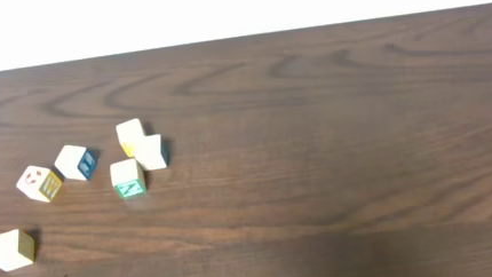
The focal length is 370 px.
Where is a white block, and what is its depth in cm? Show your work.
Position in the image: (12, 244)
Endpoints: (5, 233), (16, 268)
Apparent size = sqrt((16 - 5)^2 + (268 - 233)^2) = 37 px
Physical size ≈ 3.9 cm
Distance from the camera = focal length * physical size / apparent size = 370 * 3.9 / 37 = 39.0 cm
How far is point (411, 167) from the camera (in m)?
0.413
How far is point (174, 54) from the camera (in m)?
0.569
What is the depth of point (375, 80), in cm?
48.9
